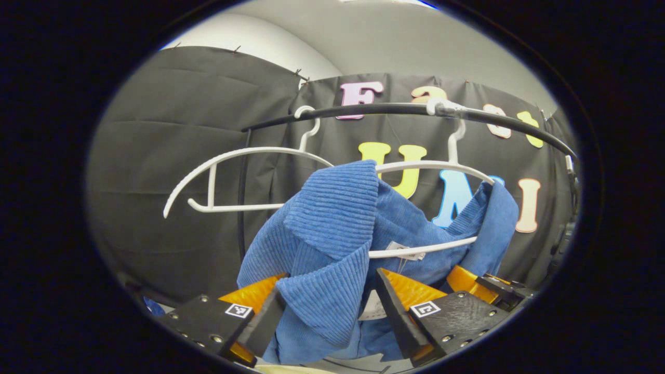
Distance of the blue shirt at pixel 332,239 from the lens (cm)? 10 cm
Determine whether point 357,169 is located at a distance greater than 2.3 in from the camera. yes
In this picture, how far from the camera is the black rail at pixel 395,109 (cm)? 19 cm
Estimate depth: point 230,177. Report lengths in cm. 83 cm
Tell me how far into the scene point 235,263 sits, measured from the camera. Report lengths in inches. 32 in
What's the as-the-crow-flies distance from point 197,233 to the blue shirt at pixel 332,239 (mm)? 972 mm
